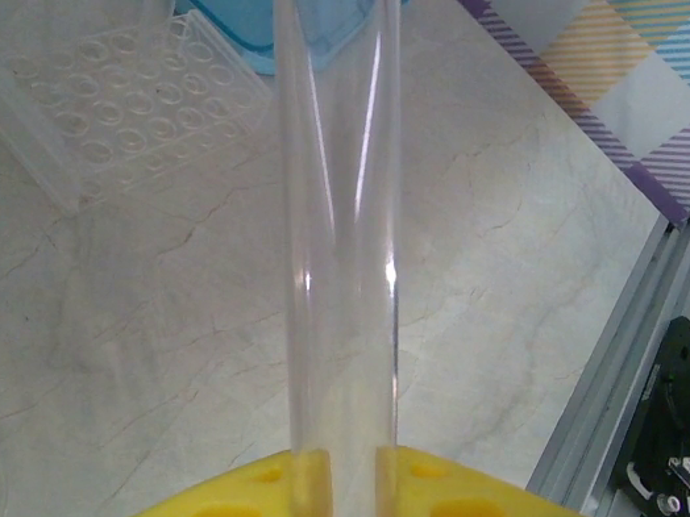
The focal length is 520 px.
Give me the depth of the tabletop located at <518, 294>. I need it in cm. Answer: 38.1 cm
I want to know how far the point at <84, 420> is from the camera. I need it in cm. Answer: 21.2 cm
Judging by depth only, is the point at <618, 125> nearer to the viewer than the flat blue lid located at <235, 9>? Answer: no
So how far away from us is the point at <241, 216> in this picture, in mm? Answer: 302 mm
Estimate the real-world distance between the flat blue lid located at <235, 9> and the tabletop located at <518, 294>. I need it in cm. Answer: 29.5 cm
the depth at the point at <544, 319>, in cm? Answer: 38.0 cm
